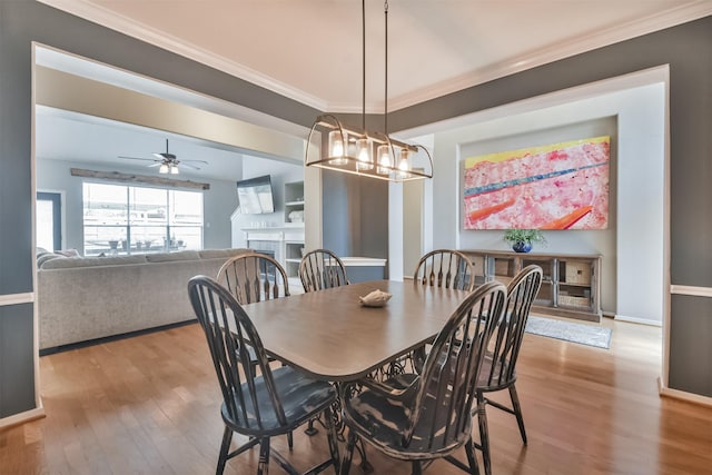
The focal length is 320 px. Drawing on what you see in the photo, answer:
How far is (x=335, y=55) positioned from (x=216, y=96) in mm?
1088

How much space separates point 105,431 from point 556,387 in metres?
2.93

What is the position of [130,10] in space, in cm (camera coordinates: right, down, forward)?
(-152, -153, 218)

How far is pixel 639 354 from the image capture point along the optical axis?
115 inches

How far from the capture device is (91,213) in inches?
303

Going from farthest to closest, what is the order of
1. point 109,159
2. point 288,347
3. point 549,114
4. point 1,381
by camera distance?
1. point 109,159
2. point 549,114
3. point 1,381
4. point 288,347

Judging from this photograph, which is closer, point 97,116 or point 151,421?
point 151,421

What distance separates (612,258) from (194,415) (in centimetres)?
476

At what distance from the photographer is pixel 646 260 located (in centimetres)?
373

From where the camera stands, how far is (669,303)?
226cm

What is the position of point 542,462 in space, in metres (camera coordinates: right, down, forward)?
(0.92, 1.11, 1.59)

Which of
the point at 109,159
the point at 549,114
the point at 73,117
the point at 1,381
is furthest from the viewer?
the point at 109,159

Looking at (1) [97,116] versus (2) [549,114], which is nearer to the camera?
(1) [97,116]

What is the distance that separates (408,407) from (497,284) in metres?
0.60

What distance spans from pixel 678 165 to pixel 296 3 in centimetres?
278

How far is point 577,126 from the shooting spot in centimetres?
421

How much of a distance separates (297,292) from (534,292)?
498cm

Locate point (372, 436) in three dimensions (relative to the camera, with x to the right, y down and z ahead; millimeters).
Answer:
(57, 705, 1145)

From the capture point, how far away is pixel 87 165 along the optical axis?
24.7 feet

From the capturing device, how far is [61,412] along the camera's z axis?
6.69ft

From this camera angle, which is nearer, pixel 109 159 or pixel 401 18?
pixel 401 18

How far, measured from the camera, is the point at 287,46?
8.44ft

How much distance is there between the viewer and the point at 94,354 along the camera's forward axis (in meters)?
2.96
